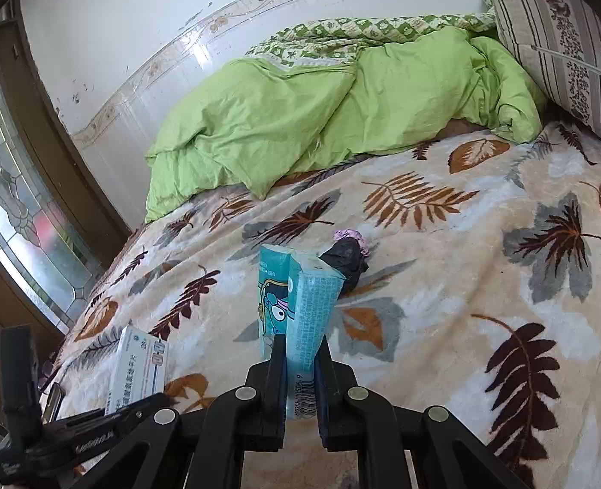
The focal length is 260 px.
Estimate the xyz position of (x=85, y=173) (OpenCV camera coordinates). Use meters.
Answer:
(-0.946, -0.347, 0.852)

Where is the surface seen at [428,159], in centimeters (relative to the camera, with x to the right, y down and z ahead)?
(21.6, -15.0, 39.6)

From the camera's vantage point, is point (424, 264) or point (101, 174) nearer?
point (424, 264)

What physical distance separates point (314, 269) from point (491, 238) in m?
0.204

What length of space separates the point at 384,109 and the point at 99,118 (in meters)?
1.155

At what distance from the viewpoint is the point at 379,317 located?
7.95 inches

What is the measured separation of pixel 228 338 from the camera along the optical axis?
248 mm

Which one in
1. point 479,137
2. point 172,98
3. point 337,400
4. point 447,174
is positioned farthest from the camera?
point 172,98

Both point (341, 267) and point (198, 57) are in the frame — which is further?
point (198, 57)

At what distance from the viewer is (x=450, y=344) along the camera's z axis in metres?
0.153

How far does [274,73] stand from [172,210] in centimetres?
45.9

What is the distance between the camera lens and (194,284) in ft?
1.154

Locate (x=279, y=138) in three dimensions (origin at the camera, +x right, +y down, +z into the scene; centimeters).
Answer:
(-4.1, -21.2, 49.3)

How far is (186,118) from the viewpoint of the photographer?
55.6 centimetres

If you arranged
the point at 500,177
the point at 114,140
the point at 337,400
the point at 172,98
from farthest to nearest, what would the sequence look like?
the point at 114,140 → the point at 172,98 → the point at 500,177 → the point at 337,400

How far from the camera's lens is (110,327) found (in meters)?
0.349

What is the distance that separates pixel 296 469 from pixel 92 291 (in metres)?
0.740

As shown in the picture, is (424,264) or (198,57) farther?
(198,57)

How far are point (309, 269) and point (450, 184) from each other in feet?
1.017

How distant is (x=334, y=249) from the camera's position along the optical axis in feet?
0.779

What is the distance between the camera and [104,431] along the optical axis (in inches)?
3.91

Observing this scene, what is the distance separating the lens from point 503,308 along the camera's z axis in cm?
15.3

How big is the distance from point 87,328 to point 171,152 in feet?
1.573
